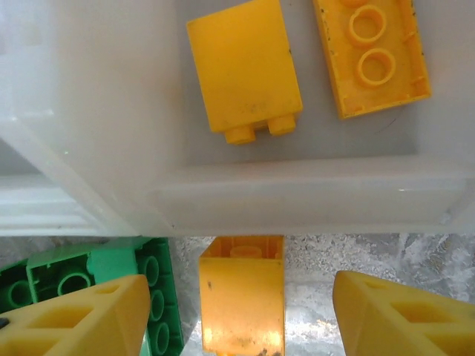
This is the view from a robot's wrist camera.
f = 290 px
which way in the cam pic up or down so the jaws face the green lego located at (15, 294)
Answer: Pointing the TCP at the green lego located at (15, 294) means moving it in the image down.
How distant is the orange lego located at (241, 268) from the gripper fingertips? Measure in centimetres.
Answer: The distance from the fingertips to the orange lego located at (241, 268) is 1.2 cm.
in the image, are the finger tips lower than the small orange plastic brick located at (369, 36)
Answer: Yes.
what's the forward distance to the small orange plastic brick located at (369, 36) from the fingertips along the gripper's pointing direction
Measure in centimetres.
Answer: Ignoring sideways offset, the small orange plastic brick located at (369, 36) is ahead of the fingertips along the gripper's axis by 4.9 cm.
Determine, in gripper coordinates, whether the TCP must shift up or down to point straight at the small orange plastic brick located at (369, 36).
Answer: In the end effector's frame, pointing straight at the small orange plastic brick located at (369, 36) requires the gripper to move up.
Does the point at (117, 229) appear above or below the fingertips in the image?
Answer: In the image, the point at (117, 229) is above the fingertips.
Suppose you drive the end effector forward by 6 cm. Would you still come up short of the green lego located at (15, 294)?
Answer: No
